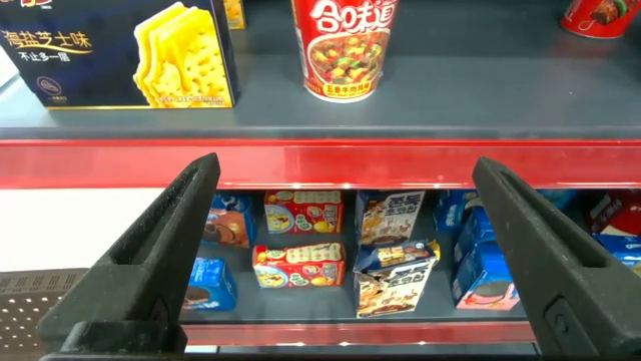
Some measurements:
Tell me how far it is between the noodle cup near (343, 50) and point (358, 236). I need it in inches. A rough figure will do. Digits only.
17
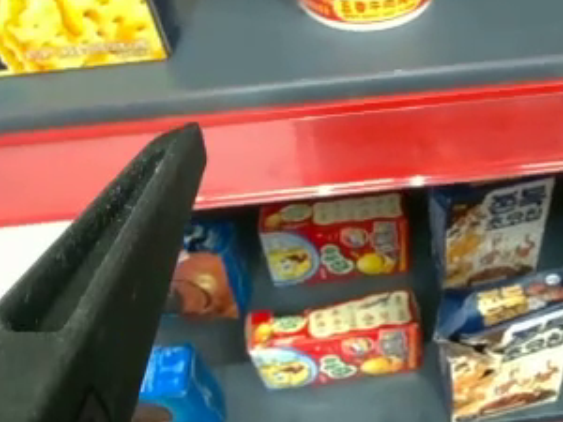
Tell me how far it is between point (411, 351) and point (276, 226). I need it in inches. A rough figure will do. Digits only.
7
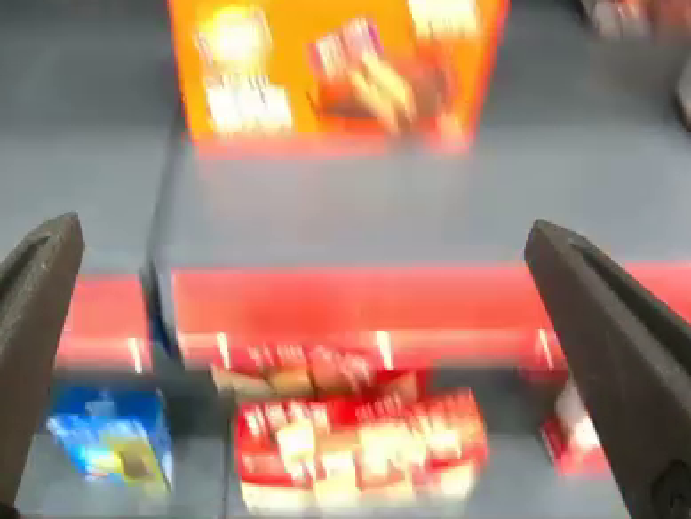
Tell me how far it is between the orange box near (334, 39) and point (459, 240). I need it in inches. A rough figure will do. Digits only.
5
